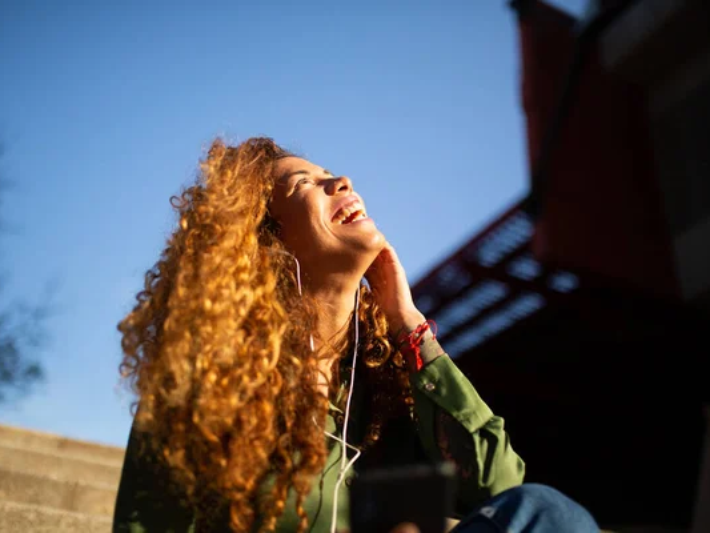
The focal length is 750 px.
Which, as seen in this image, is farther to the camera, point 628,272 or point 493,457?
point 628,272

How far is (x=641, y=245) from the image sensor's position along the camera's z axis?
23.4 feet

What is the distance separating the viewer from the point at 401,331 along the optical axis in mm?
2343

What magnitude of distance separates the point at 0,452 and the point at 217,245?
235 cm

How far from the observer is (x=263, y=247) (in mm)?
2305

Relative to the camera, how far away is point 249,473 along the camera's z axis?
1.80 meters

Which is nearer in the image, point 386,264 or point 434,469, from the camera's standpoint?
point 434,469

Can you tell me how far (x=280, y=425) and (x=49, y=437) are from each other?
9.42 feet

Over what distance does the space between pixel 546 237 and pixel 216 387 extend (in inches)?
186

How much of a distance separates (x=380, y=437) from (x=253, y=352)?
546 millimetres

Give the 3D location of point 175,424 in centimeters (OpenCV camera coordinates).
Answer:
(-43, 38, 179)

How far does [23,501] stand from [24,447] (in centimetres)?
101

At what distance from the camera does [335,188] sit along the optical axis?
244cm

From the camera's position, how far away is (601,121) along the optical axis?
7568 millimetres

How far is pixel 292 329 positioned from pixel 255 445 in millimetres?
430

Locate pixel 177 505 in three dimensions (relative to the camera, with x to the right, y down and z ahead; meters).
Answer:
(-0.43, 0.58, 1.81)

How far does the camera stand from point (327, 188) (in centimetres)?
246

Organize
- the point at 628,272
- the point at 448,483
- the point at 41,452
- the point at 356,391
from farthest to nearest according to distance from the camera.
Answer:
the point at 628,272 → the point at 41,452 → the point at 356,391 → the point at 448,483

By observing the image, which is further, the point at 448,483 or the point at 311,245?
the point at 311,245

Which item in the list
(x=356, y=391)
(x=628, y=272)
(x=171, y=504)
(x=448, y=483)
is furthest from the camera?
(x=628, y=272)

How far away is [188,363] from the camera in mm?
1866

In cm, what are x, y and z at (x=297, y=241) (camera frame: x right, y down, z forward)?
(-18, -8, 242)

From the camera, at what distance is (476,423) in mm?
2099
